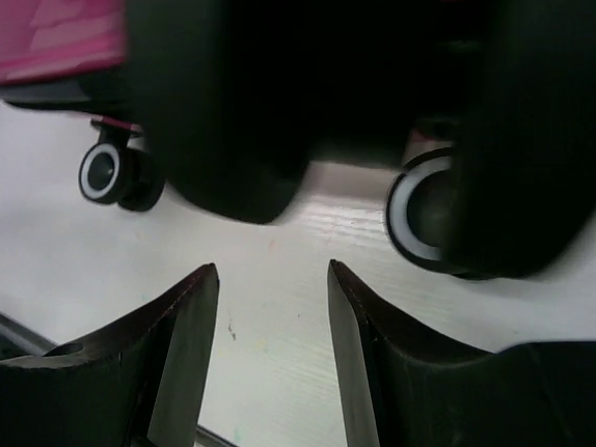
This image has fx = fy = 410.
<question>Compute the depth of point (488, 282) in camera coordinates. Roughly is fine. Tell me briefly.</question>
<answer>From the viewpoint of this photo, point (488, 282) is 20cm away.</answer>
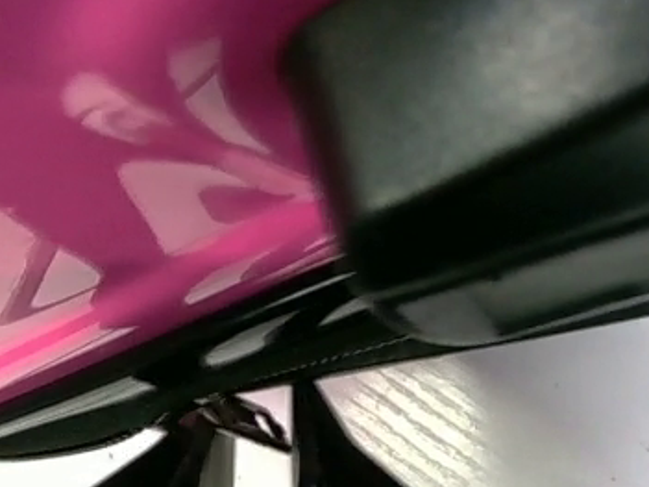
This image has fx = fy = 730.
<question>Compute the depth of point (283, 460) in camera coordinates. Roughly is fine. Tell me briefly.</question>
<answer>From the viewpoint of this photo, point (283, 460) is 23cm away.</answer>
